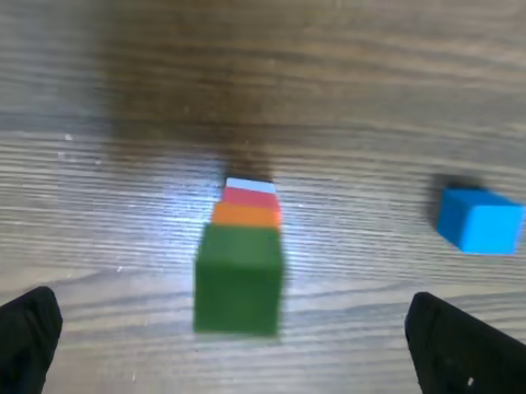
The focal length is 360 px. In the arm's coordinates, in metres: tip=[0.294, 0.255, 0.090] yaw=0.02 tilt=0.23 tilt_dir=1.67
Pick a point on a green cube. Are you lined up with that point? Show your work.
Green cube: at (236, 278)
Where the gripper would land: (233, 296)
Offset right in the picture: about 0.001 m
Offset up in the picture: about 0.006 m
Picture right, in the arm's axes = (cos(yaw), sin(yaw)) = (cos(0.02), sin(0.02)) = (1.000, 0.020)
Picture up, in the arm's axes = (-sin(yaw), cos(yaw)) = (-0.020, 1.000)
Move = offset right * picture right + offset up * picture up = 0.001 * (1.000, 0.020) + 0.006 * (-0.020, 1.000) = (0.001, 0.006) m
Target = tip + move = (0.294, 0.255) + (0.001, 0.006) = (0.295, 0.261) m
Distance to move = sqrt(0.001^2 + 0.006^2) = 0.006 m
Lined up (within 0.02 m)? 0.006 < 0.02, so yes
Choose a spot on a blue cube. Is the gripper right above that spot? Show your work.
Blue cube: at (480, 220)
Where the gripper would land: (233, 296)
Offset right in the picture: about 0.119 m
Offset up in the picture: about 0.004 m
Picture right, in the arm's axes = (cos(yaw), sin(yaw)) = (cos(0.02), sin(0.02)) = (1.000, 0.020)
Picture up, in the arm's axes = (-sin(yaw), cos(yaw)) = (-0.020, 1.000)
Move = offset right * picture right + offset up * picture up = 0.119 * (1.000, 0.020) + 0.004 * (-0.020, 1.000) = (0.119, 0.006) m
Target = tip + move = (0.294, 0.255) + (0.119, 0.006) = (0.413, 0.261) m
Distance to move = sqrt(0.119^2 + 0.006^2) = 0.119 m
Lined up (within 0.02 m)? 0.119 >= 0.02, so no
